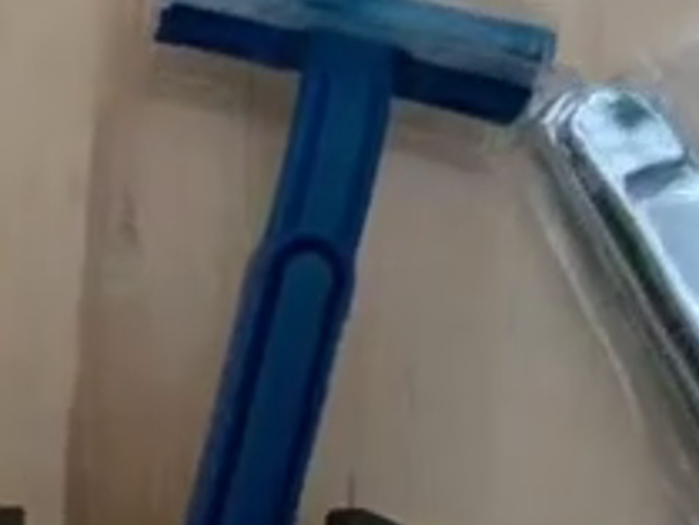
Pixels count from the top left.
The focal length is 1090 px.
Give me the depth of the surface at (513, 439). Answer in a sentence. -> The depth of the surface at (513, 439) is 122 mm.
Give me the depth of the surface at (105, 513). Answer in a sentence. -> The depth of the surface at (105, 513) is 110 mm.
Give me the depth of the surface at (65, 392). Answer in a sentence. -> The depth of the surface at (65, 392) is 111 mm.
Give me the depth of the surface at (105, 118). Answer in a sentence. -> The depth of the surface at (105, 118) is 118 mm.
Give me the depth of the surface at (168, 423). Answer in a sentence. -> The depth of the surface at (168, 423) is 113 mm.
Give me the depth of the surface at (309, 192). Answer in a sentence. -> The depth of the surface at (309, 192) is 112 mm.
